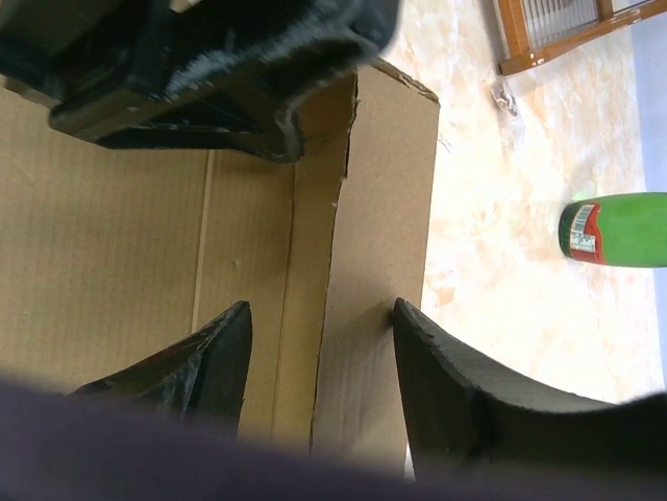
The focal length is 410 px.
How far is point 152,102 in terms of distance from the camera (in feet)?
0.282

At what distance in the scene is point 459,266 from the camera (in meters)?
0.315

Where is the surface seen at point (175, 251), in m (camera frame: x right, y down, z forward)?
(-0.074, -0.001, 0.190)

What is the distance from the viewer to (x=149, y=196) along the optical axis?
18.3cm

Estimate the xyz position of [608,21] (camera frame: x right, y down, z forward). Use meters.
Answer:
(0.227, -0.192, 0.333)

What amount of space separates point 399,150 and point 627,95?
50.8 cm

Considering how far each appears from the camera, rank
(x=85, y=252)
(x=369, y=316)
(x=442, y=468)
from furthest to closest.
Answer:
(x=85, y=252)
(x=369, y=316)
(x=442, y=468)

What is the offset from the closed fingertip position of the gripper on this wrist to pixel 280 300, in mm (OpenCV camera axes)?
(-25, 5, 75)

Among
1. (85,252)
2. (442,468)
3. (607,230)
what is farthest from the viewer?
(607,230)

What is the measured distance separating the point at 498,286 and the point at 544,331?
0.096m

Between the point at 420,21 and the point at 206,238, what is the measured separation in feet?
0.691

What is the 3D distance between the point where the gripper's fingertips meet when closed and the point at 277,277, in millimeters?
78

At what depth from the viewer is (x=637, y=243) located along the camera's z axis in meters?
0.351

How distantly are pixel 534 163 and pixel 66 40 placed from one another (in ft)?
1.239

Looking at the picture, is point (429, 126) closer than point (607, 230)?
Yes

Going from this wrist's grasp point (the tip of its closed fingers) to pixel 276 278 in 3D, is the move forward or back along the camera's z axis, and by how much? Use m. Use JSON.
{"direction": "forward", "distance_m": 0.073}

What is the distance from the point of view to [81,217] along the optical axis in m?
0.168

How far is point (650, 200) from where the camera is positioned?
34.9cm

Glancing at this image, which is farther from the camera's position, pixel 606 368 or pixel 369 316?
pixel 606 368

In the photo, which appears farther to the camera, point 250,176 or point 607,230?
point 607,230

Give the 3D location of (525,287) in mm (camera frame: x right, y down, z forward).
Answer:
(177, 31, 374)

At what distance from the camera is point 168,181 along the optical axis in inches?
7.37

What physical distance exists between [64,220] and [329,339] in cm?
12.1

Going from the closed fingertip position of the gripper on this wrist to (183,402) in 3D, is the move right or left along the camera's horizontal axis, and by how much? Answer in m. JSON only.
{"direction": "left", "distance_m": 0.025}

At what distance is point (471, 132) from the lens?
1.041ft

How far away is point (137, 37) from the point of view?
80mm

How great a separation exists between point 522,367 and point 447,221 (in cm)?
17.5
